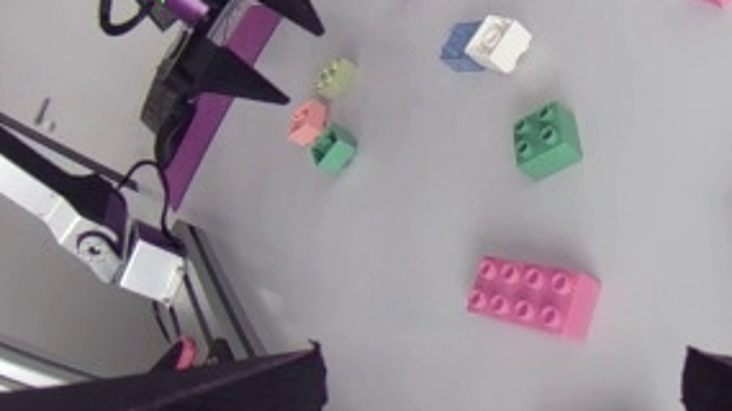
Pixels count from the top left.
From where the picture was taken, the spot at pixel x=263, y=124 is about 693 mm away.
The distance from the camera to the spot at pixel x=399, y=29 is 522 mm.
Comparing the spot at pixel x=227, y=209 with the spot at pixel x=401, y=155, the nearer to the camera is the spot at pixel x=401, y=155.
The spot at pixel x=579, y=101 sits 314 mm from the camera.
The spot at pixel x=473, y=129 is at a depth of 378 mm.
